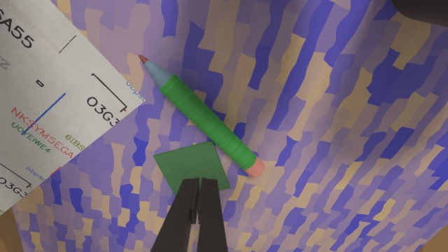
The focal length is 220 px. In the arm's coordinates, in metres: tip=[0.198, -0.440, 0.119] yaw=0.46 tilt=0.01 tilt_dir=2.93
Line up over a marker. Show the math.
Marker: at (203, 118)
Going straight down, the gripper lands at: (210, 122)
Gap right in the picture ≈ -0.005 m
Gap up in the picture ≈ 0.004 m
Picture right, in the arm's axes = (cos(yaw), sin(yaw)) = (cos(0.46), sin(0.46)) = (0.896, 0.444)
Picture up, in the arm's axes = (-sin(yaw), cos(yaw)) = (-0.444, 0.896)
Move = gap right · picture right + gap up · picture up = -0.005 · (0.896, 0.444) + 0.004 · (-0.444, 0.896) = (-0.006, 0.001) m
Goal = tip + move = (0.198, -0.440) + (-0.006, 0.001) = (0.192, -0.439) m
Distance to move = √((-0.006)² + 0.001²) = 0.006 m
Lined up already (within 0.02 m)? 0.006 < 0.02, so yes
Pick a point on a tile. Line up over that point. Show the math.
Tile: at (192, 165)
Going straight down, the gripper lands at: (210, 122)
Gap right in the picture ≈ -0.017 m
Gap up in the picture ≈ -0.048 m
Picture right, in the arm's axes = (cos(yaw), sin(yaw)) = (cos(0.46), sin(0.46)) = (0.896, 0.444)
Picture up, in the arm's axes = (-sin(yaw), cos(yaw)) = (-0.444, 0.896)
Move = gap right · picture right + gap up · picture up = -0.017 · (0.896, 0.444) + (-0.048) · (-0.444, 0.896) = (0.006, -0.051) m
Goal = tip + move = (0.198, -0.440) + (0.006, -0.051) = (0.204, -0.491) m
Distance to move = √(0.006² + (-0.051)²) = 0.051 m
Lined up already (within 0.02 m)? 0.051 ≥ 0.02, so no
